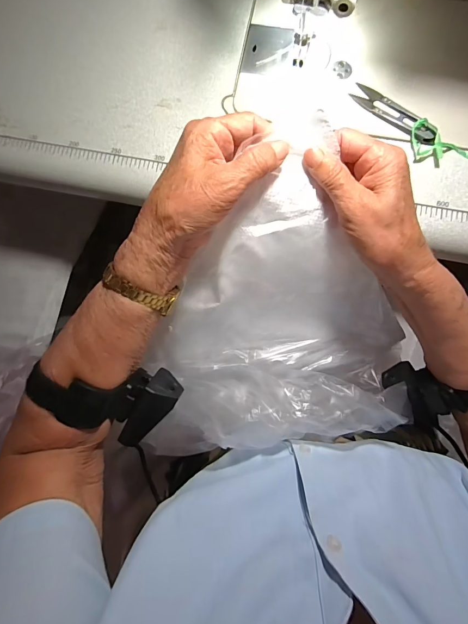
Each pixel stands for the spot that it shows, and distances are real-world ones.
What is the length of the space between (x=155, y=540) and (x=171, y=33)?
48.1 centimetres

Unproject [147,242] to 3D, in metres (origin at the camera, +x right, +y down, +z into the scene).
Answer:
(-0.057, -0.048, 0.216)

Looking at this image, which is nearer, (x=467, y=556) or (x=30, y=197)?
(x=467, y=556)

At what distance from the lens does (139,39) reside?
0.36 m

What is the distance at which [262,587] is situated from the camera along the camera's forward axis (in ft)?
0.69

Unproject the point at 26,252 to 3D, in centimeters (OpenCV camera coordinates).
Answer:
(-38.6, -11.6, 62.3)

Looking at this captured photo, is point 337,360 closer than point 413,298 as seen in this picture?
No

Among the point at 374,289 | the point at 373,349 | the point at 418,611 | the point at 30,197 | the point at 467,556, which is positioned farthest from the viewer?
the point at 30,197

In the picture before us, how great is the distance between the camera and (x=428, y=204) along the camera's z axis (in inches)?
12.11

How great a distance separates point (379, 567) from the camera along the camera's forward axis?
200mm

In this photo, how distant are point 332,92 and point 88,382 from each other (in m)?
0.37

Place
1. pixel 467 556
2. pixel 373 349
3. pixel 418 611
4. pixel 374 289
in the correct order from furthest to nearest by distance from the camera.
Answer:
pixel 373 349 > pixel 374 289 > pixel 467 556 > pixel 418 611

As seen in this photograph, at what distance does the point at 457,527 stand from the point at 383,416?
3.15 inches

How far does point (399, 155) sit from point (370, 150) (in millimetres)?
19

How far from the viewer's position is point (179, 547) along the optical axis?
0.22 meters

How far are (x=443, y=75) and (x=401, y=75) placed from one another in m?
0.04

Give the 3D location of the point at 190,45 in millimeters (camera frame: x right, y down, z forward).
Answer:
(-48, -303, 344)

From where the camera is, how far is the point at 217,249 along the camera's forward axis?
255 mm

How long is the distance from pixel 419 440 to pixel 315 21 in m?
0.49

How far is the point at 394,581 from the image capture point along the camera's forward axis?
0.629 ft

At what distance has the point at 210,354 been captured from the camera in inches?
12.65

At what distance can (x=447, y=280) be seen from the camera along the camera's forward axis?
0.23 metres

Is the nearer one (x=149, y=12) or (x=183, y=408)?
(x=183, y=408)
